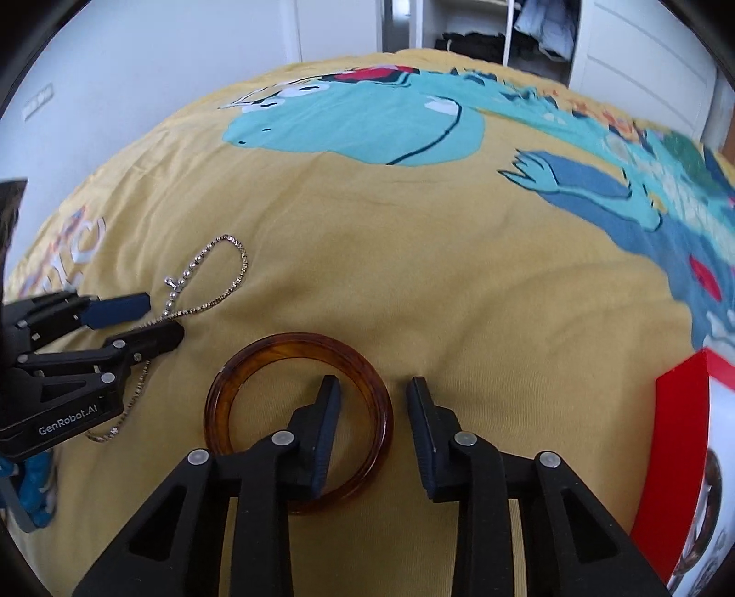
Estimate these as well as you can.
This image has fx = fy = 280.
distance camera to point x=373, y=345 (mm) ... 112
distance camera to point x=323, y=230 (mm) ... 146
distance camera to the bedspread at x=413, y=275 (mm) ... 128
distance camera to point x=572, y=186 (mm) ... 172
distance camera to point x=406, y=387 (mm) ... 103
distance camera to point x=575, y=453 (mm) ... 80
